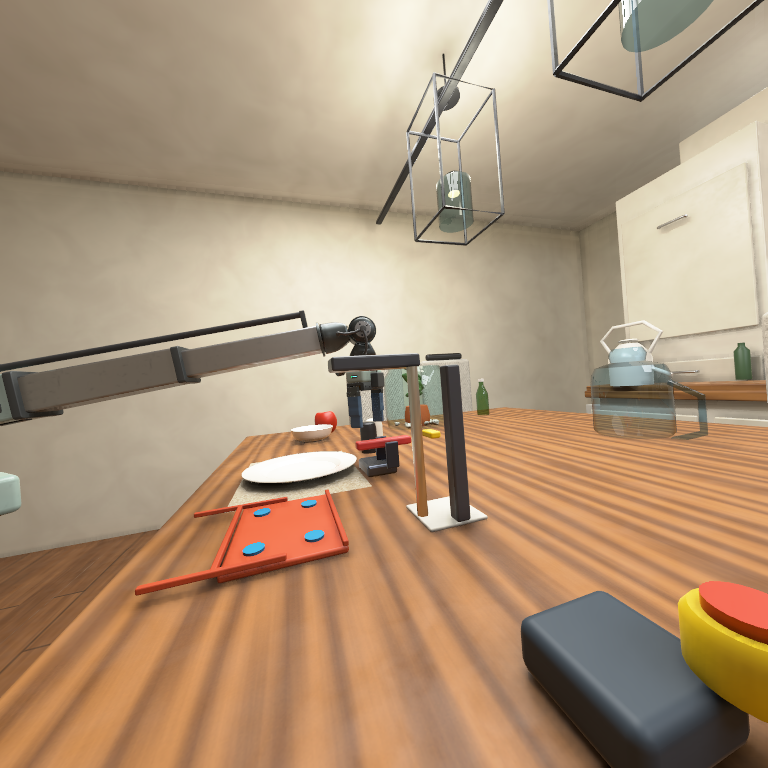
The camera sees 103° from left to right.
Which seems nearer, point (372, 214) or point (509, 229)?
point (372, 214)

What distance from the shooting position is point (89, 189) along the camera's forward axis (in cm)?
232.0

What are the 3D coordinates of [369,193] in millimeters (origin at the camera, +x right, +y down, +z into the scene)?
(-131, -1727, 2736)

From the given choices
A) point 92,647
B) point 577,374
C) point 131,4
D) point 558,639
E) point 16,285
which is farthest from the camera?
point 577,374

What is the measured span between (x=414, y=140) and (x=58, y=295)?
9.399 ft

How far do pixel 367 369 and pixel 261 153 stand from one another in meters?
2.566

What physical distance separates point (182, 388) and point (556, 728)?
2.891 metres

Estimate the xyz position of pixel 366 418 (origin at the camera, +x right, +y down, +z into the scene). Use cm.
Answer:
(-14.2, 27.9, 244.3)

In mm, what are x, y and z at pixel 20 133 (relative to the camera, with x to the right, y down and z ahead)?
(-2271, -1565, 1885)

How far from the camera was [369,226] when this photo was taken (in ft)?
9.788

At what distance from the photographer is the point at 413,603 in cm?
30.5

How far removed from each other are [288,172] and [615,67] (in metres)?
2.206

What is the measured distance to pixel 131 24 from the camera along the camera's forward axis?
138.4 cm

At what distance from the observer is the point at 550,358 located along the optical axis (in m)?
3.623

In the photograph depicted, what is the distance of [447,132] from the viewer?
212.5 cm

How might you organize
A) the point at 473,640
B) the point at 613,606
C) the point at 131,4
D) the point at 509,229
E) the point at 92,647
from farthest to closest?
the point at 509,229 > the point at 131,4 > the point at 92,647 > the point at 473,640 > the point at 613,606

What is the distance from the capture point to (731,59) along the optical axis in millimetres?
1758

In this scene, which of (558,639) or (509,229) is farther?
(509,229)

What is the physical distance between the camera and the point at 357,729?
19.7 centimetres

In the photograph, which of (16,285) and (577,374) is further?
(577,374)

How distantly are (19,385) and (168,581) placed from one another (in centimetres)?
58.2

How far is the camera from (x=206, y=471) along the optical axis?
8.246 feet

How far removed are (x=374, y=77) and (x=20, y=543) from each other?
3862 mm
